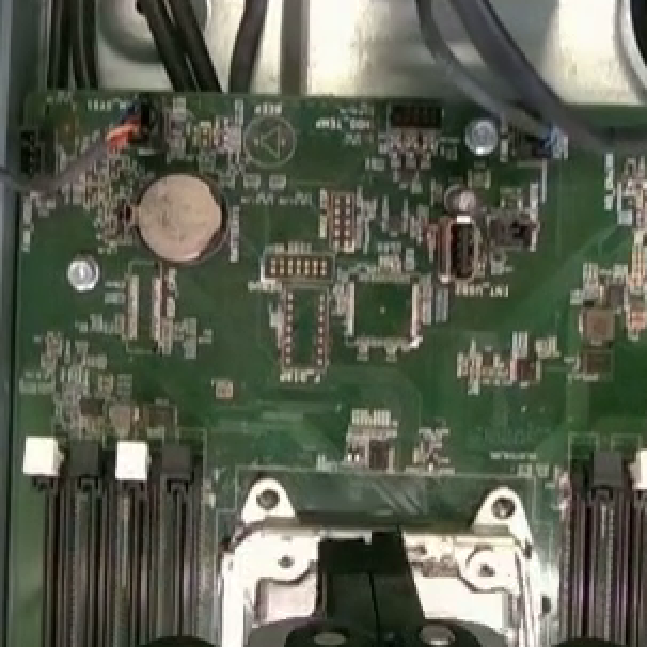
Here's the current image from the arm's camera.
(1) Can you estimate how wide the coin battery actually is? Tell me briefly.
Solution: Probably around 2.0 cm.
(2) Depth reading at the coin battery? Tell me briefly.
Solution: Looks like 19.8 cm.
